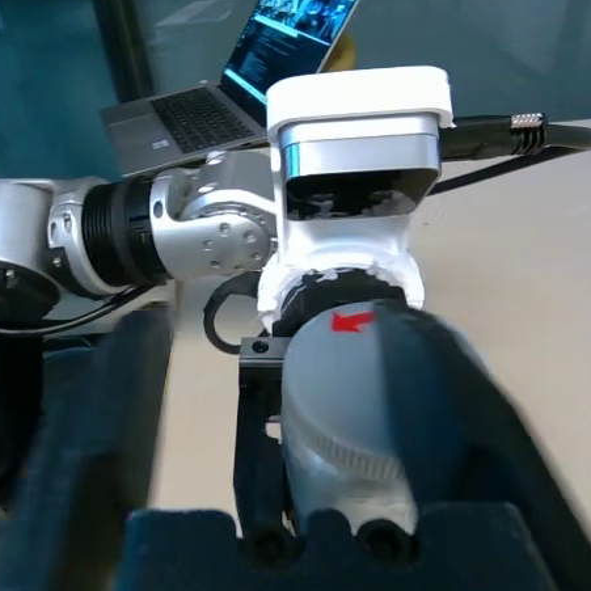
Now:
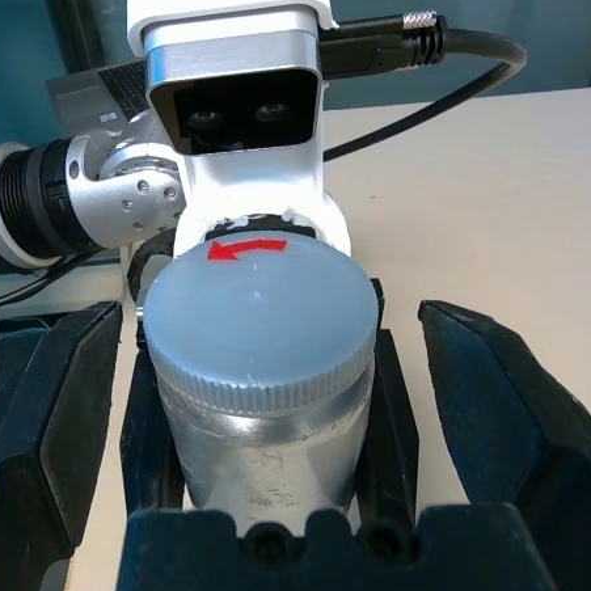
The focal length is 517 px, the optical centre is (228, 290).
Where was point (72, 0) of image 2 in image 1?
[125, 33]
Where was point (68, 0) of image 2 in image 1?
[122, 33]
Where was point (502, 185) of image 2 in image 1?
[560, 214]
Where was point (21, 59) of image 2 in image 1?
[75, 89]
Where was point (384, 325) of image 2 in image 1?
hidden
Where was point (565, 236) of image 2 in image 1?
out of view
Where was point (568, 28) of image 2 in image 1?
out of view
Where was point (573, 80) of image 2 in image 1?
out of view
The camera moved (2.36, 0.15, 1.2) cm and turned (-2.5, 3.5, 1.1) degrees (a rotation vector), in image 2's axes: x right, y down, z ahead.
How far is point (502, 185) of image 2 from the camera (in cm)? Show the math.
Same point in image 1: (560, 214)
Lens distortion: too large to triangulate
Depth by eye ≈ 50.9 cm
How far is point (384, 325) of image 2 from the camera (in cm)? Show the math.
Same point in image 1: hidden, so can't triangulate
Depth by eye ≈ 37.4 cm
